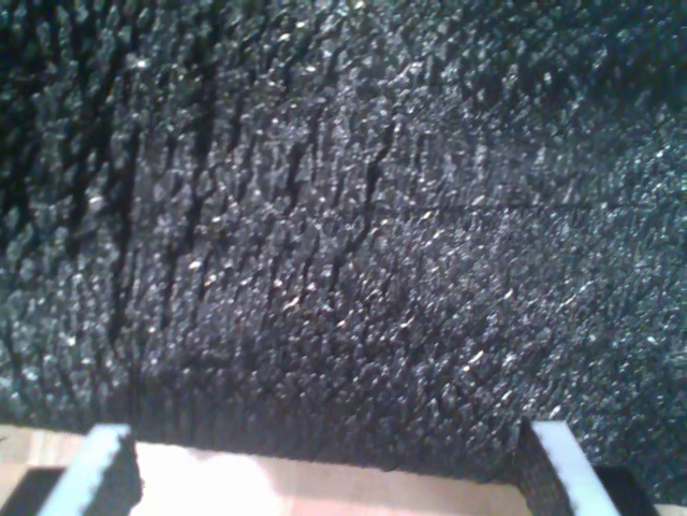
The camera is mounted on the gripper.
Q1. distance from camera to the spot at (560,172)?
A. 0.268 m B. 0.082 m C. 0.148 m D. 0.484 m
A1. A. 0.268 m

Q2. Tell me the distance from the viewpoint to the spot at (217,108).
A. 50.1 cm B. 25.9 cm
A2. B. 25.9 cm

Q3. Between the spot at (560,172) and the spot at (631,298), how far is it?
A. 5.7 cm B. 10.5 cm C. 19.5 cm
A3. A. 5.7 cm

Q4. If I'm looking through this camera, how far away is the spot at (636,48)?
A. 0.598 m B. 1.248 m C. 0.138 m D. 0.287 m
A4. D. 0.287 m

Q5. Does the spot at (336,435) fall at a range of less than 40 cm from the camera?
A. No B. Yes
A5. B. Yes

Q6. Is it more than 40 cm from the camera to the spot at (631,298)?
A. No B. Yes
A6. A. No

